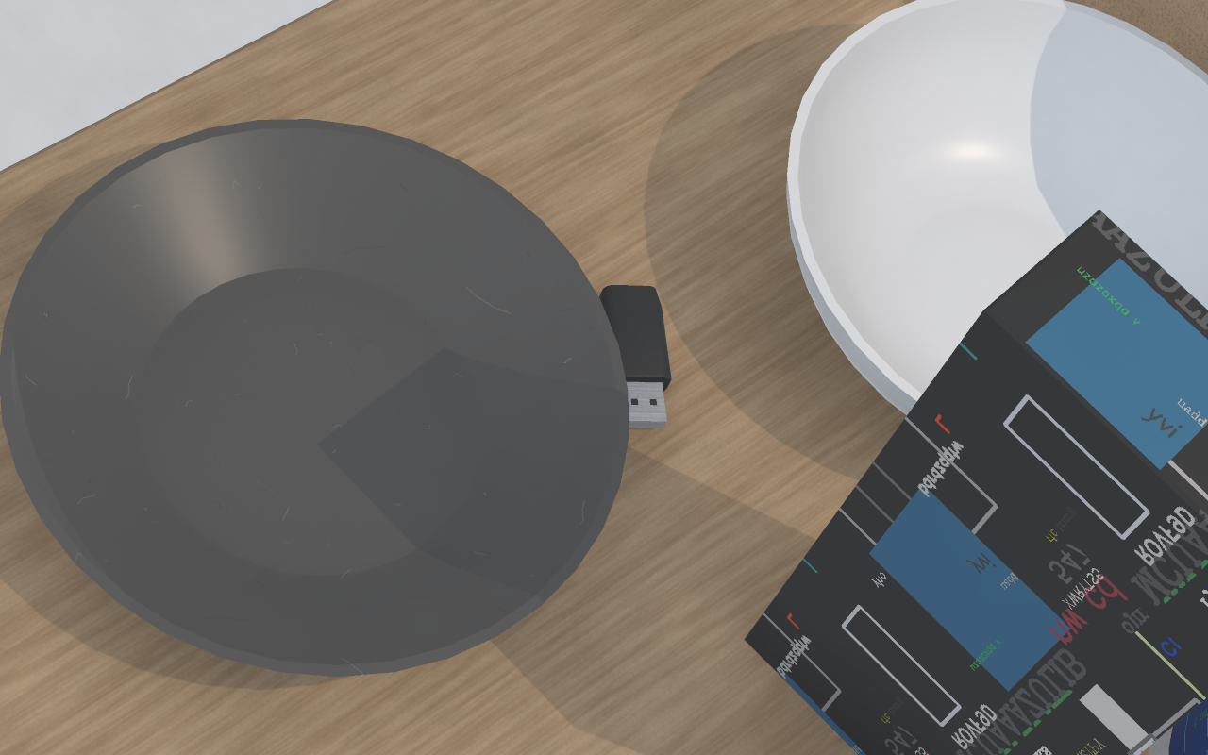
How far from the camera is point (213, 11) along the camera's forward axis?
59.07 inches

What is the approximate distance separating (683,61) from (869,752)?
0.221 meters

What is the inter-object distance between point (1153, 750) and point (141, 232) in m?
0.302

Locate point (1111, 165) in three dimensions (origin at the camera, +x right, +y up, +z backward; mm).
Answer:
(152, 63, -758)

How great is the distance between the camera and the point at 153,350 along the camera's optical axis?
26.12 inches

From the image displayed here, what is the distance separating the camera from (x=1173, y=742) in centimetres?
66.4

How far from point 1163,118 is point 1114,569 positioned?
24.9 cm

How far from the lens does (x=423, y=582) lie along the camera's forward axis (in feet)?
2.114

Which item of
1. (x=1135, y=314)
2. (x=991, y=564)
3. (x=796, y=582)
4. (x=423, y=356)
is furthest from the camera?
(x=423, y=356)

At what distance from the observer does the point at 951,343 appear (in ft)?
2.381

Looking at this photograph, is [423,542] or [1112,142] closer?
[423,542]

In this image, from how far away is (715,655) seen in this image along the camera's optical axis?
664 mm

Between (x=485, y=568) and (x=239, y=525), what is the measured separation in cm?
6.4

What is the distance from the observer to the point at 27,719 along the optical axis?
24.09 inches

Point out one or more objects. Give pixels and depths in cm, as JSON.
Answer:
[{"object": "plate", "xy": [313, 397], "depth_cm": 66.8}, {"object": "bowl", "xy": [984, 168], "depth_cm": 75.7}]

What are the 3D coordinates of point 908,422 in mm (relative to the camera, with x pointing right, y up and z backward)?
(67, -10, -561)

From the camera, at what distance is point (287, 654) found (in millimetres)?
612

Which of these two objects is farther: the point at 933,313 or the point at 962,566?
the point at 933,313
